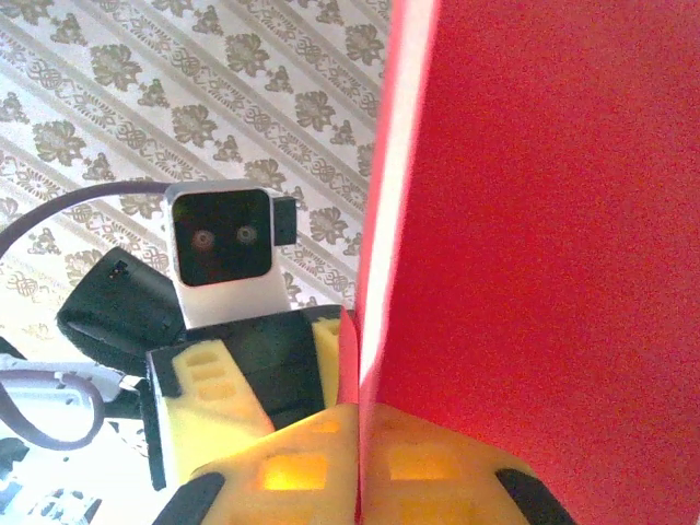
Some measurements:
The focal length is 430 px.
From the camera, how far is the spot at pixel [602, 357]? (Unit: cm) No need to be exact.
approx. 15 centimetres
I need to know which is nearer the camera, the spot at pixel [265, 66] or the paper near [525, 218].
the paper near [525, 218]
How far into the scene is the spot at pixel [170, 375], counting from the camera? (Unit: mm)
approx. 145 millimetres
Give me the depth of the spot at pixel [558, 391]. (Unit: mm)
approx. 156 millimetres
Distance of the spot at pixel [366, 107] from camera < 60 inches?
yes
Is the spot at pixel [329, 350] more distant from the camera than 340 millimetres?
no
